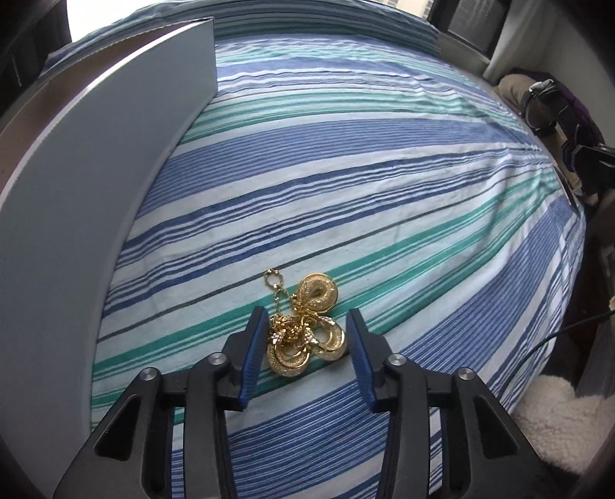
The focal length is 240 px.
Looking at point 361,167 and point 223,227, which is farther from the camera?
point 361,167

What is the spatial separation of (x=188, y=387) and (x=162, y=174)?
0.544 ft

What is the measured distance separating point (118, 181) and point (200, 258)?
0.257ft

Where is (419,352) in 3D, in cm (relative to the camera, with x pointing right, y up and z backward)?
(7.1, -6.1, -12.7)

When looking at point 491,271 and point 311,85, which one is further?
point 311,85

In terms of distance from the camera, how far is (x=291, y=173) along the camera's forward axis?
0.566ft

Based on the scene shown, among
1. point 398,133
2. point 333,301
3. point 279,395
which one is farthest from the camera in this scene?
point 398,133

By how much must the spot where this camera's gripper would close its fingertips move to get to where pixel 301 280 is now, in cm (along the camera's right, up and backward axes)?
(-0.2, 2.0, -0.7)

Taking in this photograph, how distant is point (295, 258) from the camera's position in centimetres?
14.4

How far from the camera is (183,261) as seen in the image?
13.3cm

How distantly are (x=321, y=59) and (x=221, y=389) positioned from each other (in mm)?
445

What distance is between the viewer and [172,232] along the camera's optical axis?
0.139 metres

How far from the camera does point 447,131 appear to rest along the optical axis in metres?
0.250

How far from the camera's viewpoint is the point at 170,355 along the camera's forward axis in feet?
0.356

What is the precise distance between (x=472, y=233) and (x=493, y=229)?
0.040 m

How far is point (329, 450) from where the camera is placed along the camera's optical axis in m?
0.097

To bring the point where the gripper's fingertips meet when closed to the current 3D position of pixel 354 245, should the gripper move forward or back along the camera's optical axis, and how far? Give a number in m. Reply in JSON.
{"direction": "forward", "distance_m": 0.022}

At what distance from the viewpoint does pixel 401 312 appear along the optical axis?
135 millimetres

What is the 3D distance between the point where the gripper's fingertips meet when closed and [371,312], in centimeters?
3.9

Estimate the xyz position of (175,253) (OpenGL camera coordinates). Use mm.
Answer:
(-82, 0, -134)

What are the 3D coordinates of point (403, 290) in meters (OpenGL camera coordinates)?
(0.063, -0.023, -0.142)

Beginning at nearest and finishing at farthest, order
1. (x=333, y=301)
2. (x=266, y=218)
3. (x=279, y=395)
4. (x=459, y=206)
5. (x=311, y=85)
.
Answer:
(x=279, y=395)
(x=333, y=301)
(x=266, y=218)
(x=459, y=206)
(x=311, y=85)

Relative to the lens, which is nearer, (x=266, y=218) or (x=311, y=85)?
(x=266, y=218)

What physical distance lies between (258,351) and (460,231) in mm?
183

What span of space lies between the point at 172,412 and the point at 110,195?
0.127 meters

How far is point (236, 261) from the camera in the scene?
13.8 centimetres

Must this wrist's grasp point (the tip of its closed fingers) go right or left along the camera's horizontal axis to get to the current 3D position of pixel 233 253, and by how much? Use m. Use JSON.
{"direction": "left", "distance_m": 0.043}
